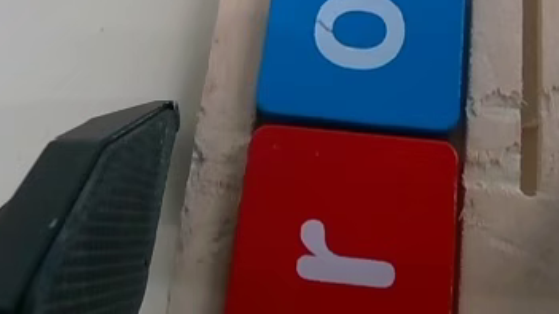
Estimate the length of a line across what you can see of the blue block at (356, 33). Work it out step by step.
Physical size: about 3.0 cm
Edges: (268, 27), (463, 42)
Size in the image = sqrt((463 - 268)^2 + (42 - 27)^2) = 196 px
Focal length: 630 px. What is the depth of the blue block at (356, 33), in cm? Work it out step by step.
Depth = focal length * physical size / size in the image = 630 * 3.0 / 196 = 9.6 cm
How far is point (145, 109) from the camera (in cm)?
9.3
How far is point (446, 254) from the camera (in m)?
0.087
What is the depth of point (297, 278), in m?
0.087
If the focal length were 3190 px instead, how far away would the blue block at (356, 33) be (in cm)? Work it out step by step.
Depth = focal length * physical size / size in the image = 3190 * 3.0 / 196 = 48.8 cm
